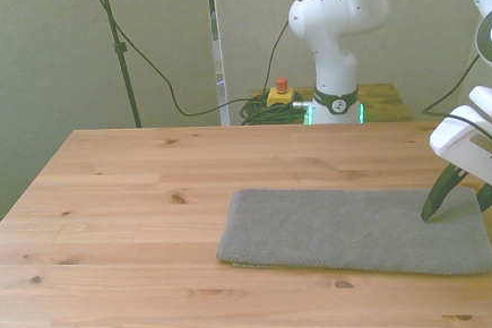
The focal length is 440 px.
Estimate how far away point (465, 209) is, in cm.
67.2
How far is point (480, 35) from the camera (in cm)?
60.0
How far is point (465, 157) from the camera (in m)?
0.598
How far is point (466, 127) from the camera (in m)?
0.569
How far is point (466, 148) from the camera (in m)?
0.591
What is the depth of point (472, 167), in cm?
60.8
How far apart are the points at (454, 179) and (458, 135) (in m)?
0.079
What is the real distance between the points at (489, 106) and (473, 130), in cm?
3.7
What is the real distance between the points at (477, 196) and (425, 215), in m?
0.086
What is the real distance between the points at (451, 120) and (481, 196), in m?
0.145
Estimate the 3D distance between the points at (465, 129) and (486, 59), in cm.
11.2
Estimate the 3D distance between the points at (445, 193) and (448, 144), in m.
0.090
